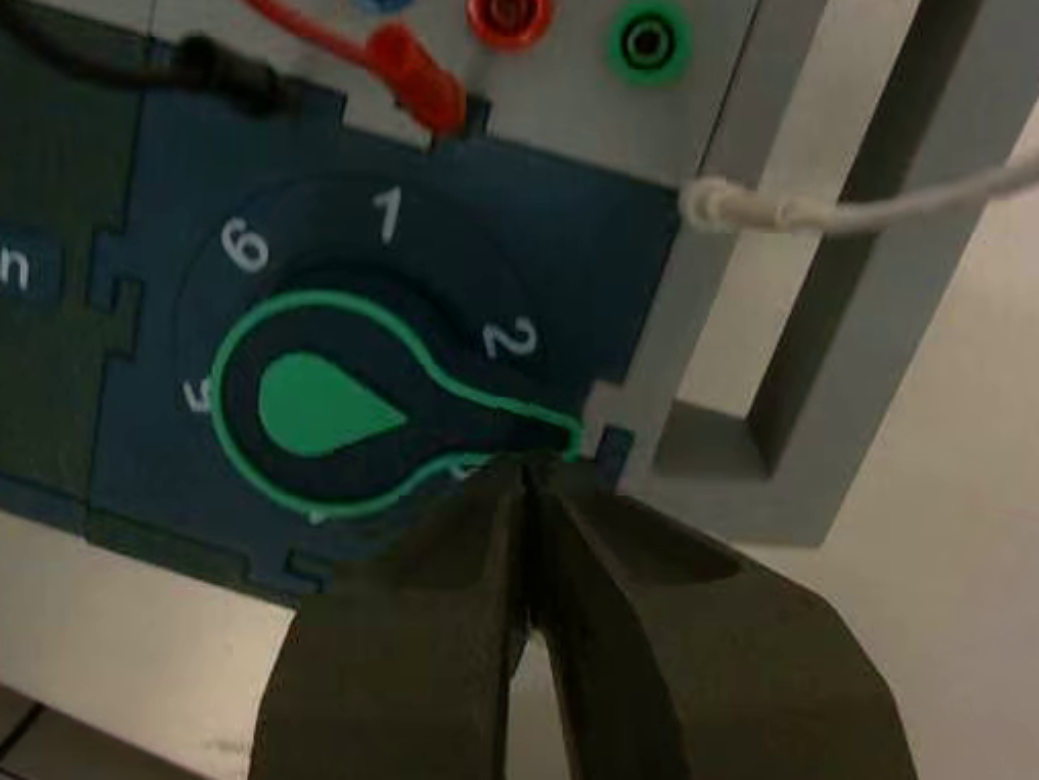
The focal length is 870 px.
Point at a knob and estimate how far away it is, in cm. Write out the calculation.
Pixel: (330, 408)
Opposite edges: (333, 516), (434, 336)
Apparent size = sqrt((434 - 333)**2 + (516 - 336)**2) = 206 px
Actual size ~ 3.7 cm
Distance from the camera = focal length * actual size / apparent size = 870 * 3.7 / 206 = 15.6 cm
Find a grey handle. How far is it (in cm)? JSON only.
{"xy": [827, 258], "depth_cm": 16.4}
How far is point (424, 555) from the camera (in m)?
0.096
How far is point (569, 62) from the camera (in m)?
0.144
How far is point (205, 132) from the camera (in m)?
0.157
